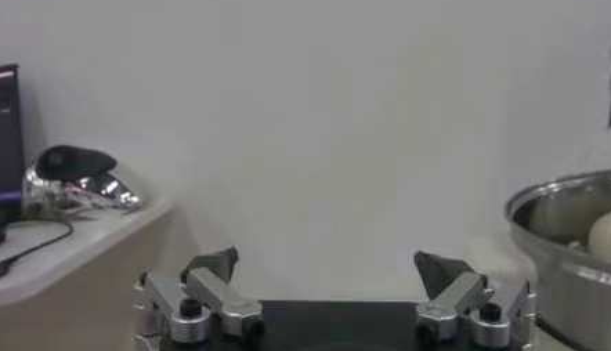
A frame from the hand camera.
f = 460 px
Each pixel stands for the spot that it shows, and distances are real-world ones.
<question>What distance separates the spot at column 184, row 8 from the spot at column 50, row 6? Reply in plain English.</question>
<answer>Close to 244 millimetres.</answer>
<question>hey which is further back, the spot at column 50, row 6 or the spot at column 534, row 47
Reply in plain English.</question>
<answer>The spot at column 50, row 6, it's more distant.</answer>
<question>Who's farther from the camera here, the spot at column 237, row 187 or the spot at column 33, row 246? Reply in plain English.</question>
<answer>The spot at column 237, row 187 sits farther back.</answer>
